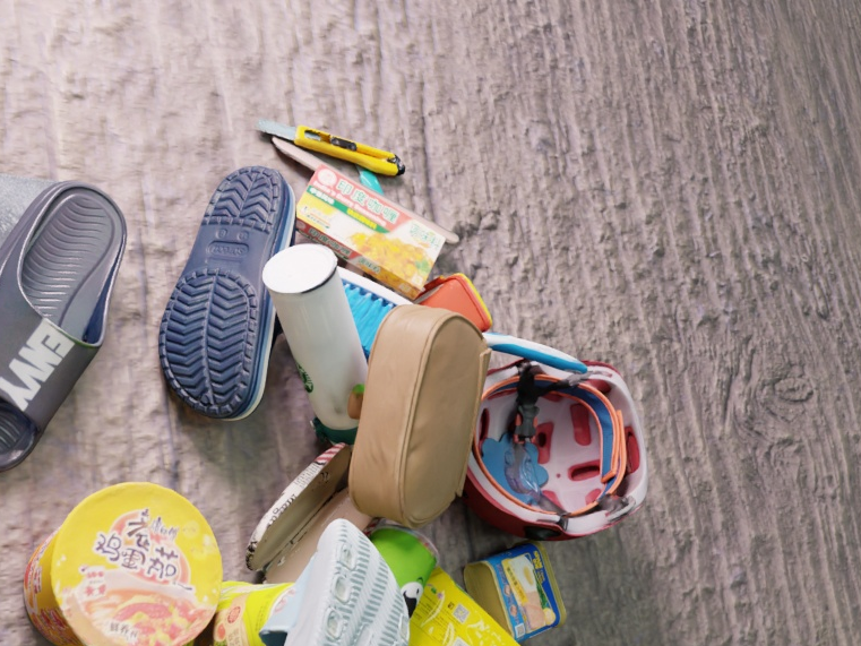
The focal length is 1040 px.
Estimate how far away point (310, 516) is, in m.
0.95
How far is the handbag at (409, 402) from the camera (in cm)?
98.3
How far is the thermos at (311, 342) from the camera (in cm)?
98.6
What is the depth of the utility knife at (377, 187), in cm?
119.0
